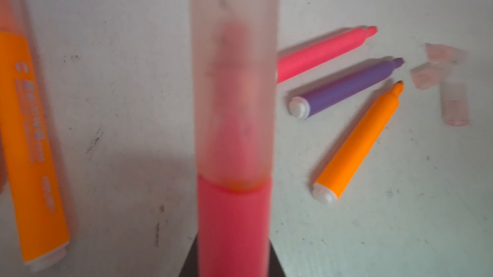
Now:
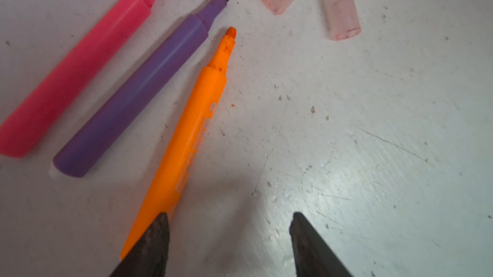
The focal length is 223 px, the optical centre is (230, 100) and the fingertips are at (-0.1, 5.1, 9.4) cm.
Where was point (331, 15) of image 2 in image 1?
[447, 107]
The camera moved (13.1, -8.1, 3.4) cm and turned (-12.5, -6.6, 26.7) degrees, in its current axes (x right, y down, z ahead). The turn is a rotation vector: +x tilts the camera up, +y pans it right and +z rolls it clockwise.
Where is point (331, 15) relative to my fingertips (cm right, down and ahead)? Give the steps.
In image 1: (447, 107)
Lens distortion: small
With the camera's turn undone = (447, 107) rotated by (12.5, 6.6, -26.7) degrees = (485, -71)
Parallax in x = 485 − 331 = 154 px
Pixels from centre = 485 − 230 = 255 px
Depth = (focal length × move right − pixels from centre × move ahead) / parallax = (223 × 13.1 − 255 × 3.4) / 154 = (2921.3 − 867) / 154 = 2054.3 / 154 = 13.3 cm
Right of the camera ≈ 6.0 cm
Down from the camera ≈ -4.7 cm
From the fingertips = (right, down, depth) − fingertips = (6.0, -4.7, 13.3) − (-0.1, 5.1, 9.4) = (6.1, -9.8, 3.9) cm
Between the fingers? no
